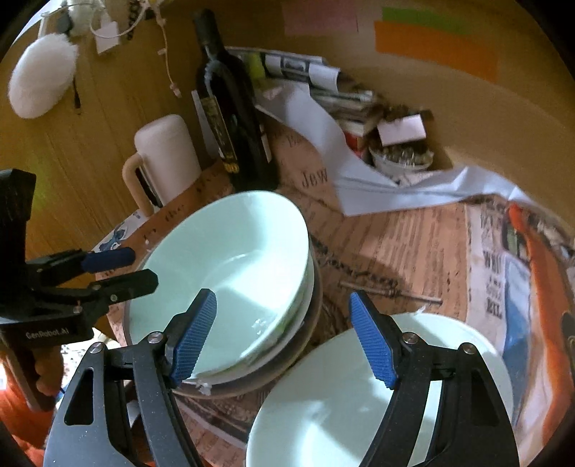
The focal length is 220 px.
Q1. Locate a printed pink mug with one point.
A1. Not in view

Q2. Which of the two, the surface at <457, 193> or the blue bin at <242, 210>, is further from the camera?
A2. No blue bin in view

